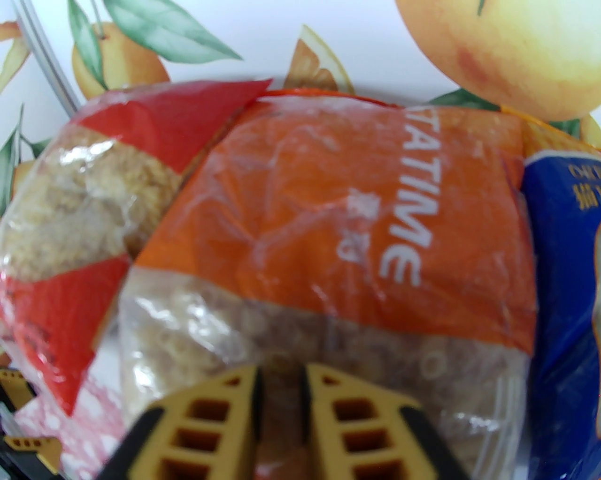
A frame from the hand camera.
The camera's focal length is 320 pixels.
Give an estimate of the distance between the point at x=415, y=183 and the point at x=379, y=265. I need it in mm.
Approximately 35 mm.

Depth reading at the point at x=471, y=243 in mm?
Approximately 96 mm.

depth of the point at x=379, y=265
I need it in mm.
Approximately 93 mm.

Checking: how far is the point at x=334, y=243 from my camera right now in mm?
Approximately 98 mm.

Which of the point at x=397, y=169 or the point at x=450, y=387 is the shorter distance from the camera?
The point at x=450, y=387.

